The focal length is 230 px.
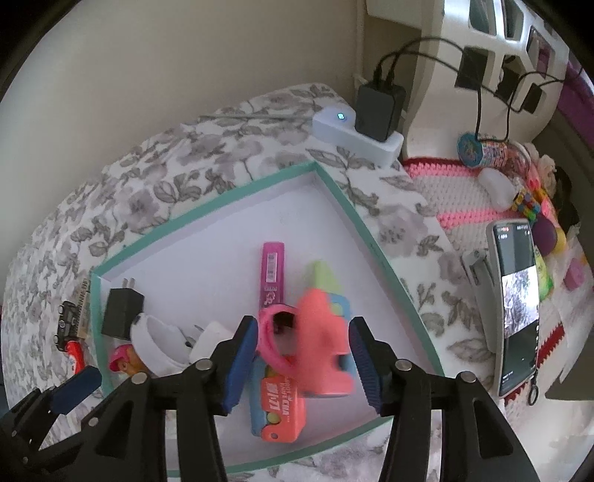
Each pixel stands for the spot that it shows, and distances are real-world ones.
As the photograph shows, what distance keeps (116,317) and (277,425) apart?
0.177 meters

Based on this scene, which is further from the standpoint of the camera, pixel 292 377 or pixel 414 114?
pixel 414 114

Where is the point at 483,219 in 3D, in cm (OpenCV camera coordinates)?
(24.2, -5.6, 22.8)

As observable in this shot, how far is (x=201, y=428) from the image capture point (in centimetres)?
4.6

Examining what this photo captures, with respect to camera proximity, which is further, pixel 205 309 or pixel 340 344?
pixel 205 309

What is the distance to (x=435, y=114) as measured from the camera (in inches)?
7.86

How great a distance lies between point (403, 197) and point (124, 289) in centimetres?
30.8

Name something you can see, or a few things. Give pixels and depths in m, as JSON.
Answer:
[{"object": "coral-and-blue toy", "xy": [325, 352], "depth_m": 0.127}]

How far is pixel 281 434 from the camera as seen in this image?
127 millimetres

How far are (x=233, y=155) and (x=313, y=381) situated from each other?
0.276 meters

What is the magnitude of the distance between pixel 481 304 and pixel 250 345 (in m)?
0.216

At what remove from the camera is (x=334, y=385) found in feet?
0.381

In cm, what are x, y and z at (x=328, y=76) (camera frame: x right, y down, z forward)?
(5.8, -39.7, 37.0)

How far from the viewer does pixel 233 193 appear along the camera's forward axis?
209 mm

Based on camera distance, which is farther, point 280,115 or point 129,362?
point 280,115

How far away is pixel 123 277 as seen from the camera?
21.0cm

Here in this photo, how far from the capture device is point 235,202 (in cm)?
21.8

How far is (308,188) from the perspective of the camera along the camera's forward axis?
0.761ft
